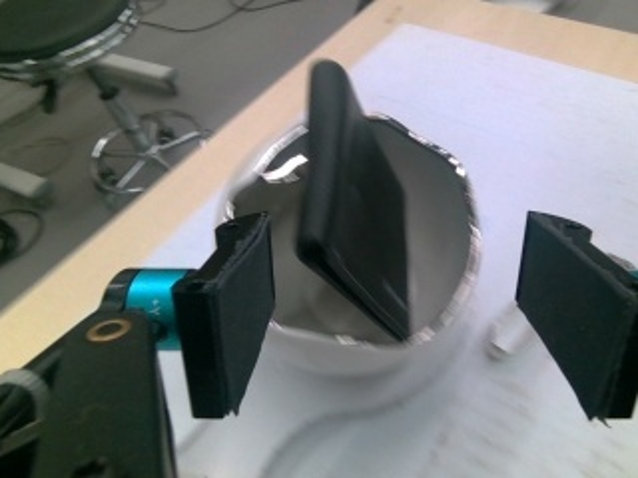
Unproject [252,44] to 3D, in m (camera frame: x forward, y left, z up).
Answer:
(1.668, 0.249, 0.738)

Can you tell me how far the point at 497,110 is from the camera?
1.222ft

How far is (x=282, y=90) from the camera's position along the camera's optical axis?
0.463m

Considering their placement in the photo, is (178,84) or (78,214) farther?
(178,84)

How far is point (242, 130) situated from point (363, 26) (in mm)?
206

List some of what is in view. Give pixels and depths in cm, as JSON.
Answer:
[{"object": "white cup", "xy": [365, 349], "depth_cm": 18.2}, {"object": "black wallet", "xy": [355, 220], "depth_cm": 17.5}]

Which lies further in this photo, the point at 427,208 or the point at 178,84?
the point at 178,84

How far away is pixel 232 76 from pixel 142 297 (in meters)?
1.615

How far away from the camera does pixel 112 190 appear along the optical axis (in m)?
1.235

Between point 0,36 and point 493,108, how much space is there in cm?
97.2

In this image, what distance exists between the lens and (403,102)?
398 mm

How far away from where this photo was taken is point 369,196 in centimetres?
19.5

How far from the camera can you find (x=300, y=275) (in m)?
0.255

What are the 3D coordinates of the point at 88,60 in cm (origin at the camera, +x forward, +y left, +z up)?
(88.8, 44.8, 35.0)

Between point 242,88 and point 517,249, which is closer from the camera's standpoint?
point 517,249

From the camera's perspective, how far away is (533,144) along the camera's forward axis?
1.117 feet

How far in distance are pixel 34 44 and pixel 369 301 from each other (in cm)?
96.3

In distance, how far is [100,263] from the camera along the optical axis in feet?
1.192
